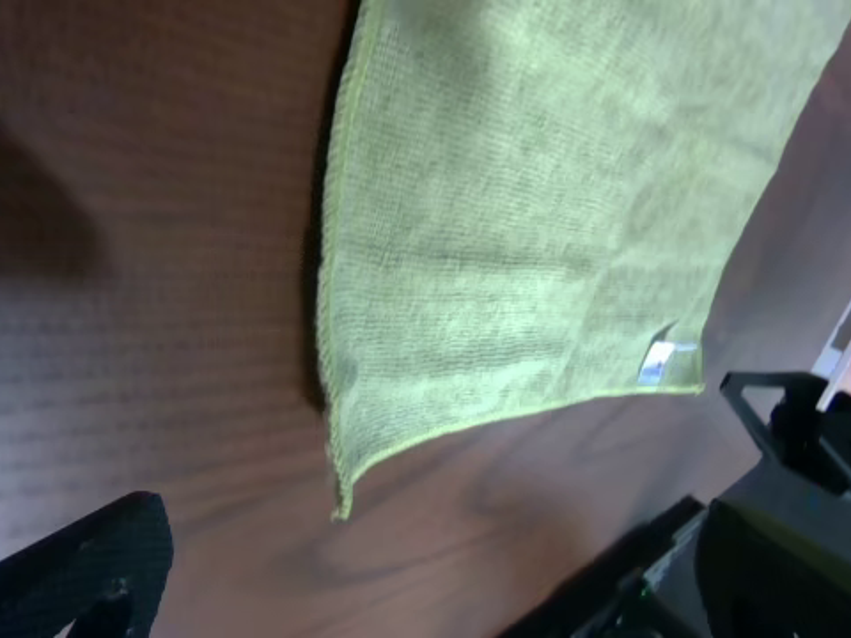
In the gripper frame, the cloth seen at (562, 130)'s up/down displacement from the approach line is 4.6cm up.
The forward distance from the fingertips along the approach axis to the cloth seen at (562, 130) is 12.3cm.
Aligning the TCP with the cloth seen at (562, 130) requires a shift to the right.
